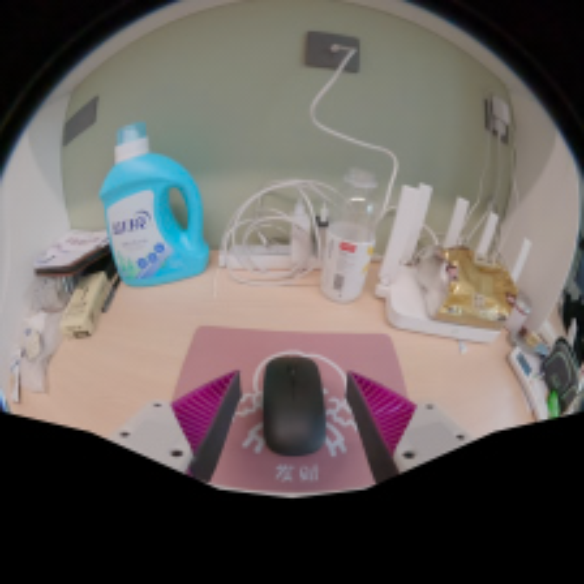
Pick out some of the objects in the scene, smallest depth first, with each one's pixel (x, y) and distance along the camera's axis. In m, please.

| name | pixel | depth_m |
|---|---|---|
| pink mouse pad | [246, 465] | 0.159 |
| black computer mouse | [293, 400] | 0.186 |
| clear plastic bottle | [350, 235] | 0.269 |
| white wifi router | [405, 301] | 0.296 |
| blue detergent bottle | [147, 246] | 0.302 |
| white power strip | [277, 256] | 0.385 |

